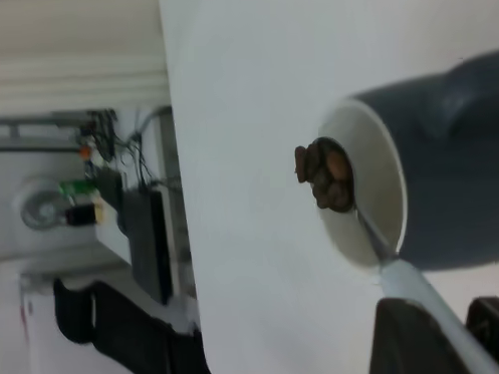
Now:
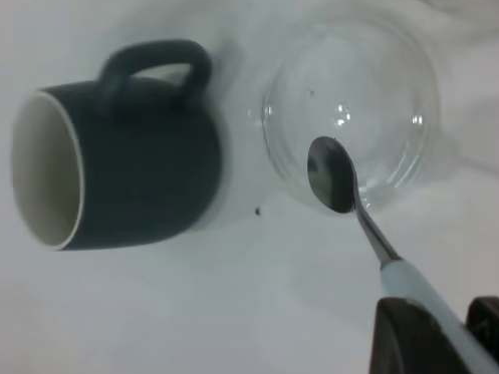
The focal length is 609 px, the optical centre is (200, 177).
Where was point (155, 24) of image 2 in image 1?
out of view
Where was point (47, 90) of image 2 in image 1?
[359, 98]
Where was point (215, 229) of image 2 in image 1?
out of view
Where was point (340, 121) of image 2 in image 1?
out of view
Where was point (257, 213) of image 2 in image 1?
out of view
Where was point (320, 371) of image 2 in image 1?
out of view
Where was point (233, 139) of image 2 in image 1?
out of view
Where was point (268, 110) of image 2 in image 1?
out of view
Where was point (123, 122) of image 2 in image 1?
[458, 142]
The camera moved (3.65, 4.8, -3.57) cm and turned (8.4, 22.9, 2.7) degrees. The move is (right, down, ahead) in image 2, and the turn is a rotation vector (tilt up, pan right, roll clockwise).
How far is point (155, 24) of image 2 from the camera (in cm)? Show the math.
Match in image 1: out of view, so can't triangulate
Depth by eye: about 36.9 cm
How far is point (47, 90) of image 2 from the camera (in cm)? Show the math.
Match in image 1: (359, 98)
Lens distortion: small
Without the rotation = (359, 98) rotated by (-8.4, -22.9, -2.7) degrees = (109, 188)
Parallax in y = 188 - 90 = 98 px
Pixels from centre = 188 - 177 = 11 px
Depth = (focal length * move down - pixels from centre * move ahead) / parallax = (609 * 4.8 - 11 * (-3.57)) / 98 = (2923.2 - (-39.27)) / 98 = 2962.47 / 98 = 30.2 cm
